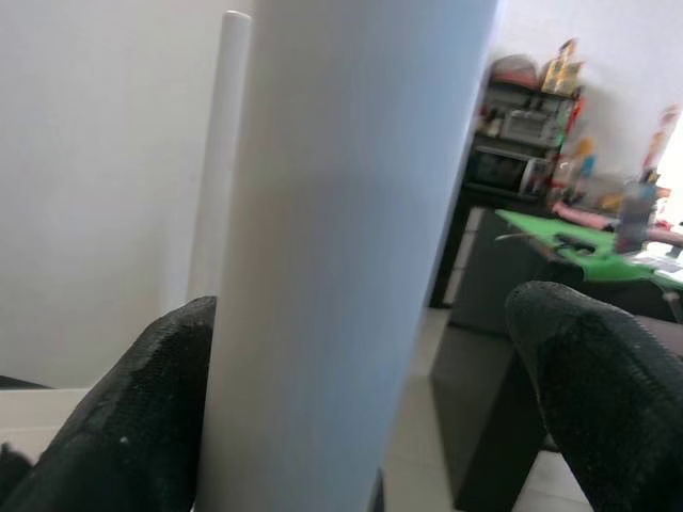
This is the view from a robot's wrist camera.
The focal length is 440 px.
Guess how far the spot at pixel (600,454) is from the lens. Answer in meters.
0.067 meters.
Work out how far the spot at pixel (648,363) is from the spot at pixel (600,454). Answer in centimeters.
1.6 centimeters.
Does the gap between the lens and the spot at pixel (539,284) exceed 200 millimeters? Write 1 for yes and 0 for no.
0
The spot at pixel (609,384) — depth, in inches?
2.6 inches.
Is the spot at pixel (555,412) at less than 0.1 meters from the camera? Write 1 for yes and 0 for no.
1
